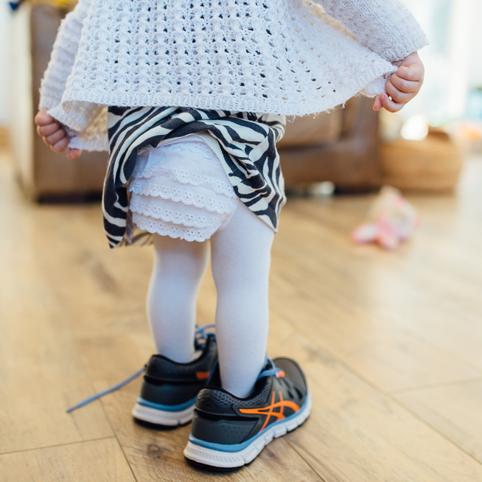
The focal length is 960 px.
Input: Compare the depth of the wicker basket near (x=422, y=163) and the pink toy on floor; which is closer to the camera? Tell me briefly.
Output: That's the pink toy on floor.
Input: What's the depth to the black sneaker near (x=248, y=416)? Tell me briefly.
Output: 1.51 metres.
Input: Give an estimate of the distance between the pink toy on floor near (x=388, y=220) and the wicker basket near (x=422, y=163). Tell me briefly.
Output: roughly 1.01 metres
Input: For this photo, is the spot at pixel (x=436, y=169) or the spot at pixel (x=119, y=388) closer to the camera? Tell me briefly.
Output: The spot at pixel (x=119, y=388), by the look of it.
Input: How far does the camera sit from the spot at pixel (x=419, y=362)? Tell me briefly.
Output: 1.85 metres.
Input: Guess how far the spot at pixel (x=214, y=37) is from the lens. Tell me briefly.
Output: The spot at pixel (x=214, y=37) sits about 1.43 metres away.
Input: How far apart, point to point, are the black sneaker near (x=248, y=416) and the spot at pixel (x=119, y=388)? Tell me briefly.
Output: Around 0.31 metres, point to point.
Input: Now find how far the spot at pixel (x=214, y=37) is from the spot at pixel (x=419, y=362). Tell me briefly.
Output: 0.78 metres
